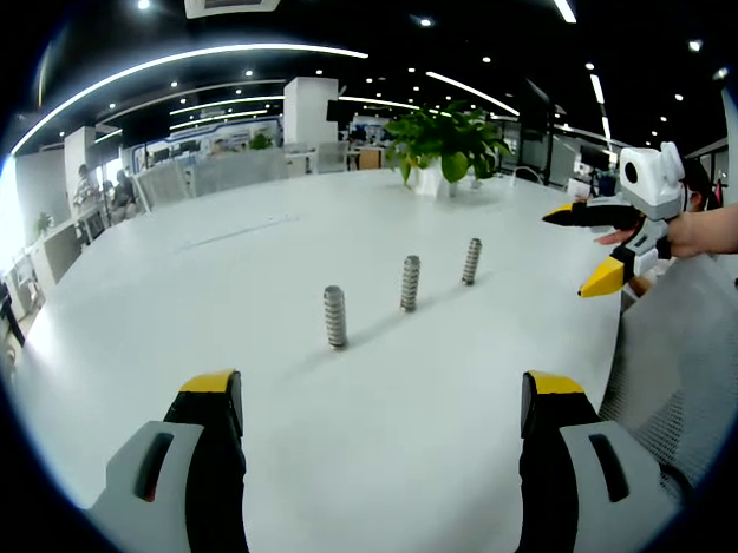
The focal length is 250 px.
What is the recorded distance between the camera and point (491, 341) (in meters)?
0.207

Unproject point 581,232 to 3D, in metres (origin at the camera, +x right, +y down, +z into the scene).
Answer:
(0.597, -0.117, 0.508)

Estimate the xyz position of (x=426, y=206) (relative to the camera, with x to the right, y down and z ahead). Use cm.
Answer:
(14.3, -17.2, 59.2)

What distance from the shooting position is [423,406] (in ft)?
0.512

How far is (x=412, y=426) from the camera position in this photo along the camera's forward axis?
5.62 inches

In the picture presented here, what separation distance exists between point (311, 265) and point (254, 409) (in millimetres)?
212

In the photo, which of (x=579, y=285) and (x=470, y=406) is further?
(x=579, y=285)

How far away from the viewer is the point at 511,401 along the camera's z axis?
15.0 cm

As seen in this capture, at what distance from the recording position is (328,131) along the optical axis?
13.932ft

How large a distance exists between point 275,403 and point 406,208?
0.523 meters

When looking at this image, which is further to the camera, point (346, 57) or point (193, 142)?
point (193, 142)

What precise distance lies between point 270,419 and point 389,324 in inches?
5.34

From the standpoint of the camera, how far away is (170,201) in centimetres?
107.2

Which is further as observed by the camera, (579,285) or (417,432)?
(579,285)

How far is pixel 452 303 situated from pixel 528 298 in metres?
0.104

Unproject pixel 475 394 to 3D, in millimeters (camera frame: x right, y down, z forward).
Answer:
(79, 89, 161)

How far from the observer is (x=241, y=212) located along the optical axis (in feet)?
1.858

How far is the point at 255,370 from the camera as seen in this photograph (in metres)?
0.178

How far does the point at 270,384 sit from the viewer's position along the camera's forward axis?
0.168m

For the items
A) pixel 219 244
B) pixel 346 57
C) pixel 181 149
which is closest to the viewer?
pixel 219 244

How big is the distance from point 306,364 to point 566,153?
20.844 ft

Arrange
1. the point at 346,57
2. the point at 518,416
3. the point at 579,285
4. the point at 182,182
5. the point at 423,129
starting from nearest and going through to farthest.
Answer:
1. the point at 518,416
2. the point at 579,285
3. the point at 423,129
4. the point at 182,182
5. the point at 346,57

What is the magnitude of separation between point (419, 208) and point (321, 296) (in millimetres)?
405
